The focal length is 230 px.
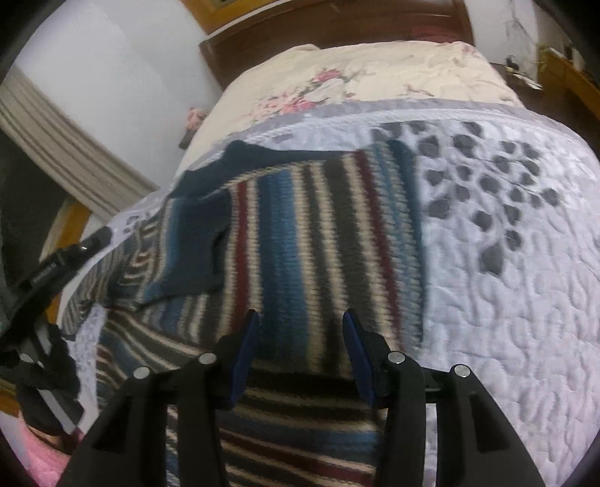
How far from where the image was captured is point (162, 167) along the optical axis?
1468 mm

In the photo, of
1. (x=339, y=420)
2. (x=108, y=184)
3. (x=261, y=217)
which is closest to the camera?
(x=339, y=420)

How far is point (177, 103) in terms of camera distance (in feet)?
4.849

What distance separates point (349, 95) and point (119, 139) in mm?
1484

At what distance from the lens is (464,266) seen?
142mm

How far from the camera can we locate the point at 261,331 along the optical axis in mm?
159

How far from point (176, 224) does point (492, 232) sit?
0.304m

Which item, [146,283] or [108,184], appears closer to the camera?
[146,283]

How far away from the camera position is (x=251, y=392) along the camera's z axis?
5.67 inches

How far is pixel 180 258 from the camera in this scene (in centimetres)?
20.8

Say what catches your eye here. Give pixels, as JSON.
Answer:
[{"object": "pale quilted bedspread", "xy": [525, 299]}]

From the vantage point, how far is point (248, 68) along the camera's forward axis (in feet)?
3.787

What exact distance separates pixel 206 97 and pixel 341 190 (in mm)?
2011

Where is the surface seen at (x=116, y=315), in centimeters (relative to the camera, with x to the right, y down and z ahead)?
(-33.5, 11.0, 30.8)

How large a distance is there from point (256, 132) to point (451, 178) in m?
0.239

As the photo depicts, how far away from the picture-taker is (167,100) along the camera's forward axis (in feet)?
4.555

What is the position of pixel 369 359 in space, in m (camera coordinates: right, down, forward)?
(0.026, 0.039, 0.077)
